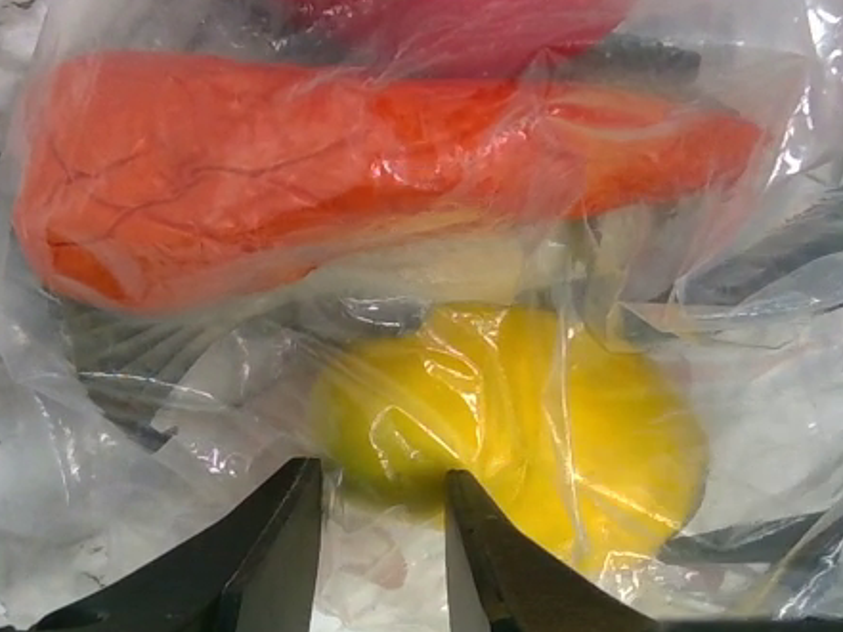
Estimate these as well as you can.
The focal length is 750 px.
[request] After a horizontal flip of the picture, which one should I tell a viewer is the leftmost, the orange carrot located at 194,182 or the yellow lemon located at 570,426?
[reply] the yellow lemon
[request] If something is placed just right of the orange carrot located at 194,182 in the picture, is it on the side of the orange carrot located at 194,182 that faces the yellow lemon located at 570,426?
[reply] yes
[request] If the orange carrot located at 194,182 and the yellow lemon located at 570,426 were towed in a line straight toward the camera, would the orange carrot located at 194,182 be in front?
[reply] yes
[request] If a depth cutoff kept only the closer of the orange carrot located at 194,182 and the yellow lemon located at 570,426, would the orange carrot located at 194,182 be cut out?
[reply] no
[request] If this image were a map with north pointing up, which of the red tomato located at 448,0 or the yellow lemon located at 570,426 would lie further north?
[reply] the red tomato
